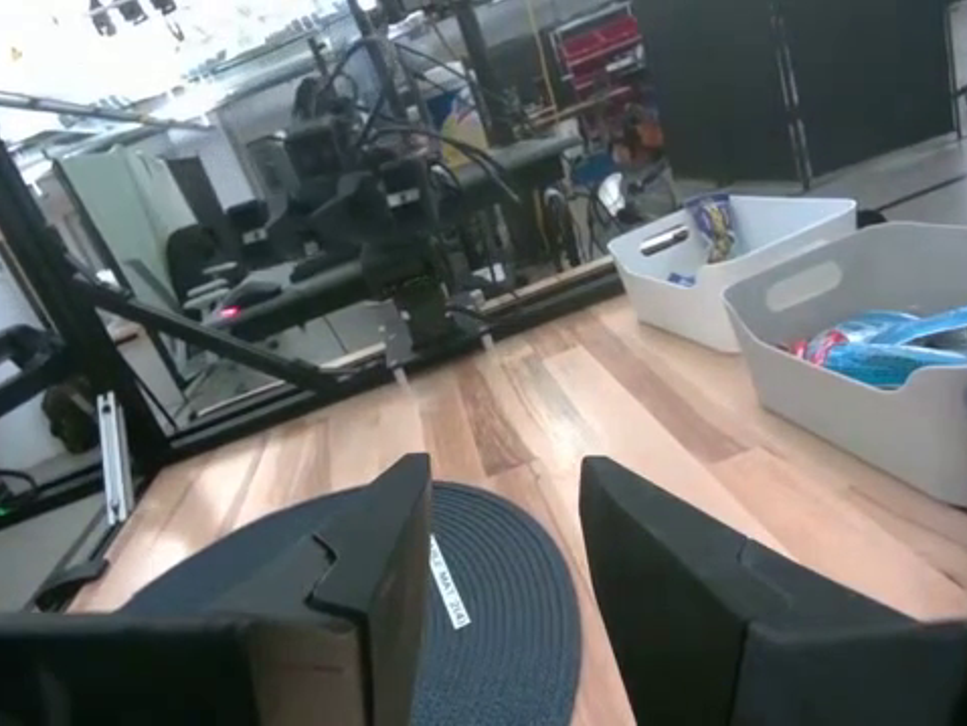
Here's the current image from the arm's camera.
Must the end effector translate rightward to align with the bars near (919, 336)?
Yes.

How far must you still advance to be level with the bars near (919, 336)? Measure in millimetres. Use a full sentence.
Along the gripper's pointing direction, the bars near (919, 336) lies ahead of the fingertips by 248 millimetres.

